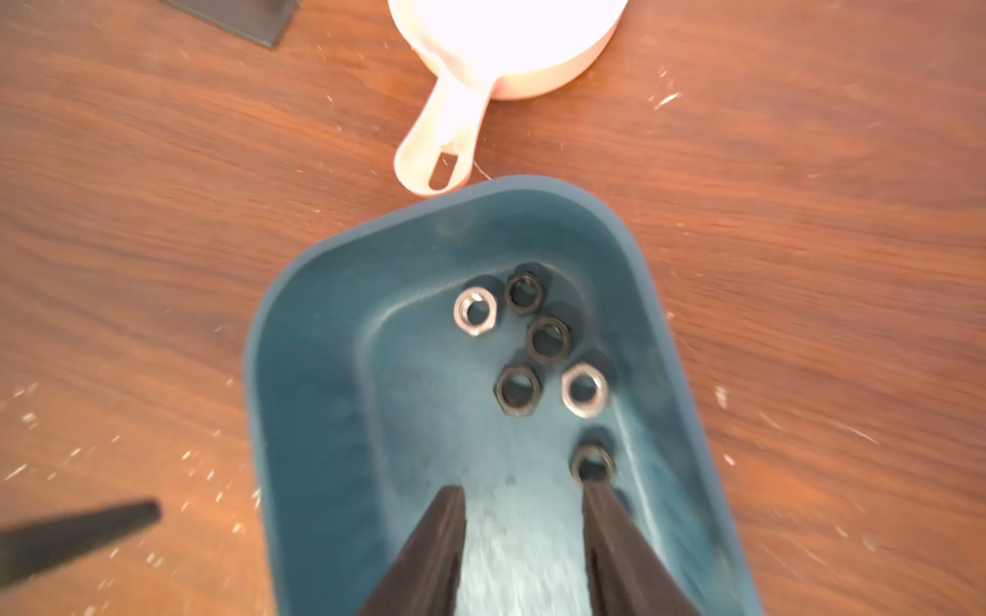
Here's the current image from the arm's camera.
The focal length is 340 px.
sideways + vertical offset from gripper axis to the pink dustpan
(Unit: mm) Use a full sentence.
For the TCP to aim directly at the pink dustpan, the required in-plane correction is 8 mm to the left and 130 mm up.
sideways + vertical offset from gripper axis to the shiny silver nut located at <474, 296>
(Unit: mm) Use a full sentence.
For the TCP to aim directly at the shiny silver nut located at <474, 296>, the required in-plane correction is 26 mm to the left and 7 mm up.
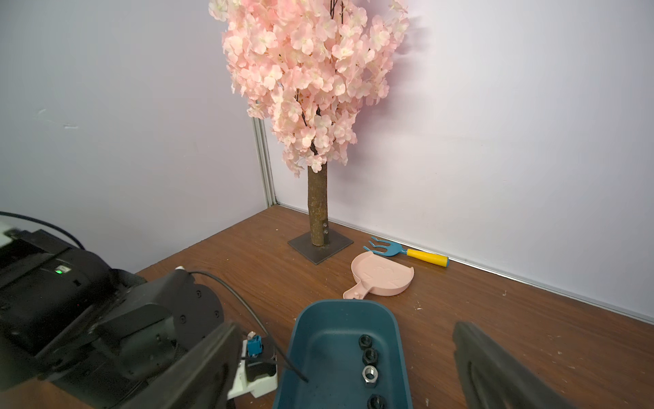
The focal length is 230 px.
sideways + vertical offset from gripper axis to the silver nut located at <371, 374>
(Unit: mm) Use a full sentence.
For the TCP to aim directly at the silver nut located at <371, 374>, the required in-plane correction is 46 mm to the right and 297 mm down.
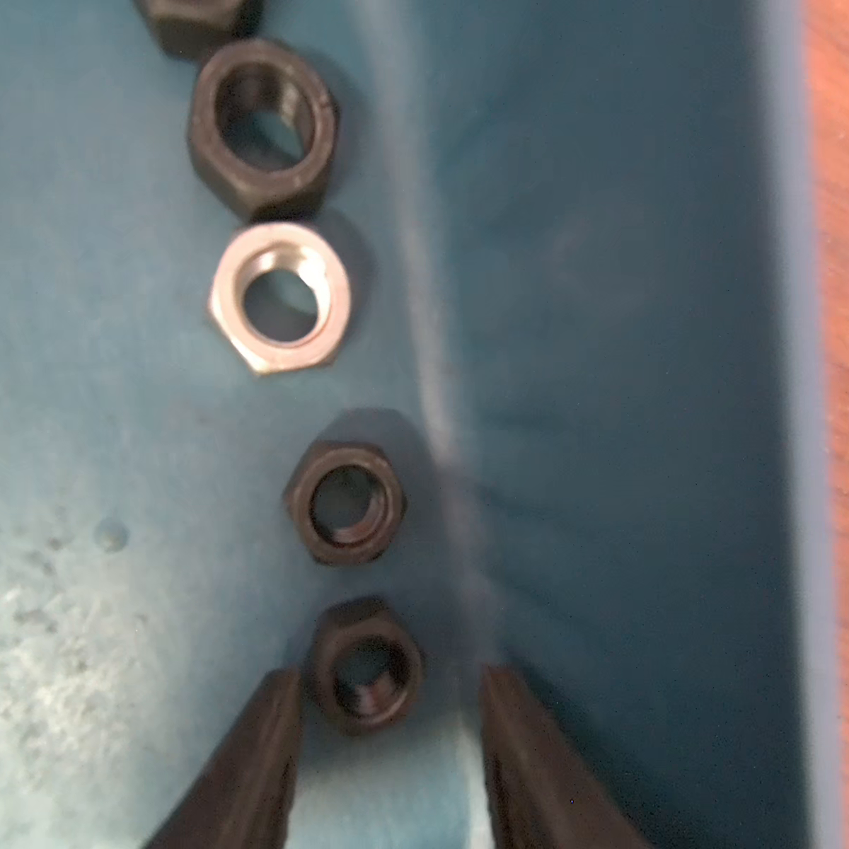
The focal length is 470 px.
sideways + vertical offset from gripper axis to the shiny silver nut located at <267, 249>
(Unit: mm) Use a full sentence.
For the TCP to aim directly at the shiny silver nut located at <267, 249>, the required in-plane correction is 25 mm to the left and 76 mm up.
